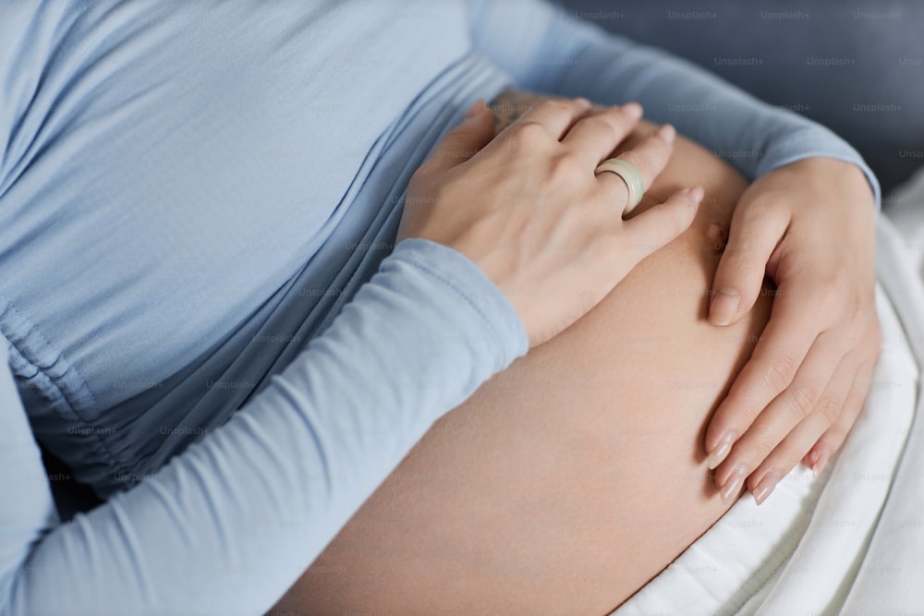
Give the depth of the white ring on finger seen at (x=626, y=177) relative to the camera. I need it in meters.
Approximately 0.391 m.
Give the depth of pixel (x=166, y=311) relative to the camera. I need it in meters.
Approximately 0.369 m.
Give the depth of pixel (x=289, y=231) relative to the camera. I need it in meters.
Approximately 0.382 m.
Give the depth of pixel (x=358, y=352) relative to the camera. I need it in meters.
Approximately 0.331 m.
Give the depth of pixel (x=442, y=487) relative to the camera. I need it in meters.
Approximately 0.372 m.
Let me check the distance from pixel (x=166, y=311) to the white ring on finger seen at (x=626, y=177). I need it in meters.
roughly 0.179 m
